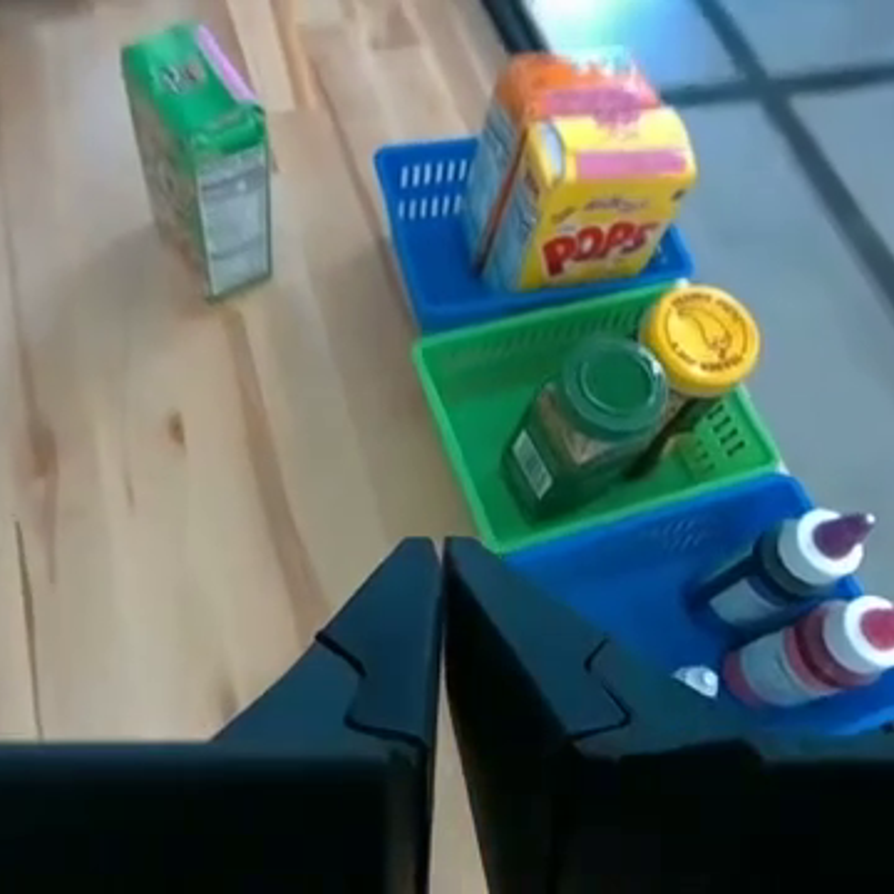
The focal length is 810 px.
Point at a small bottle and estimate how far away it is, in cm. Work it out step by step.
Location: (825, 656)
Opposite edges: (815, 608), (840, 691)
Span in the image = √((840 − 815)² + (691 − 608)²) = 87 px
Actual span ≈ 3.4 cm
Distance from the camera = focal length × actual span ÷ span in the image = 810 × 3.4 ÷ 87 = 31.7 cm
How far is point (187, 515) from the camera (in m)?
0.40
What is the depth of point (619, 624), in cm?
39.7
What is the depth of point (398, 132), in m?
0.53
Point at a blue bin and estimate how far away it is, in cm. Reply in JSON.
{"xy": [423, 170], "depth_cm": 46.2}
